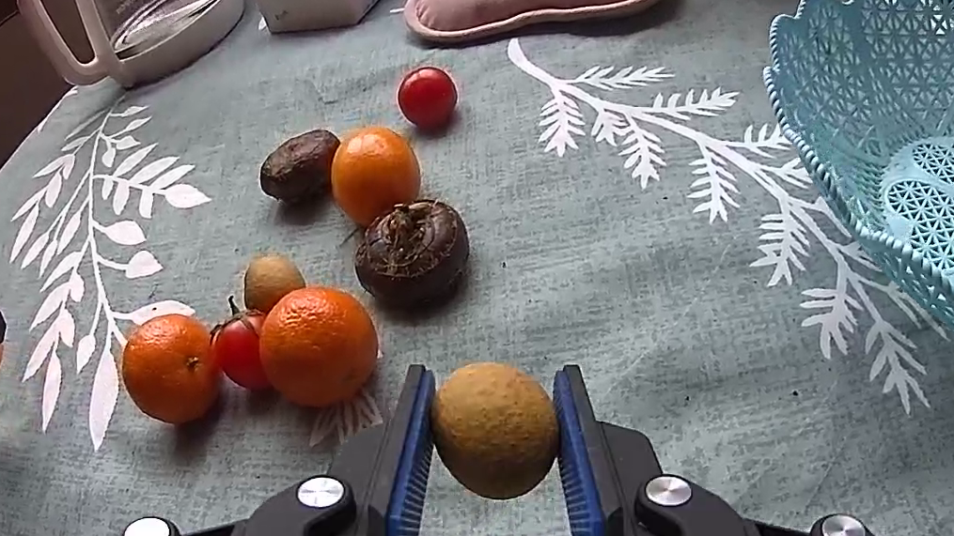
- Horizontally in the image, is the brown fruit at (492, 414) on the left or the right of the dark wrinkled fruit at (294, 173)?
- Right
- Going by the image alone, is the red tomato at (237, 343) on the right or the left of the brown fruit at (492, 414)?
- Left
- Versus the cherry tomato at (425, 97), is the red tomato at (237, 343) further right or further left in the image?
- Left
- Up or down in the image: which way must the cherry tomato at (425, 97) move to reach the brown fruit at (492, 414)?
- Down
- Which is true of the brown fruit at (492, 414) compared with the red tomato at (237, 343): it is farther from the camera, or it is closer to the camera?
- Closer
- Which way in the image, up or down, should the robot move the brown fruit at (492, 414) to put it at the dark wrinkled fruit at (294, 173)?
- Up
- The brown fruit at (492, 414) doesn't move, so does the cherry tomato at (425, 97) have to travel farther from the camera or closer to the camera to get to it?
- Closer
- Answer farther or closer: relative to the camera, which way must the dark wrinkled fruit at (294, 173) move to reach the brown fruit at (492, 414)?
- Closer
